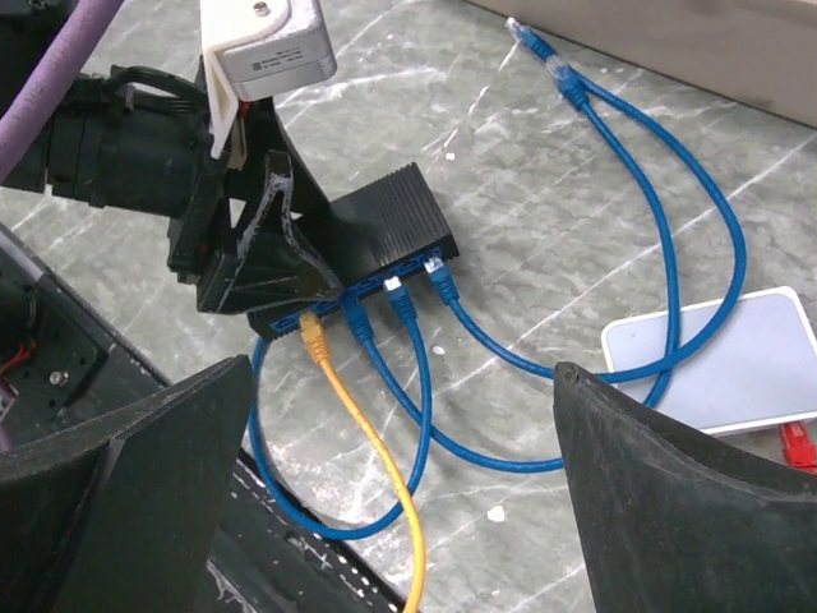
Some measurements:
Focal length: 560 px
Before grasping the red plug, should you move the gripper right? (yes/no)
yes
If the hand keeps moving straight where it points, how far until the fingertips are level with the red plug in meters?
~0.040m
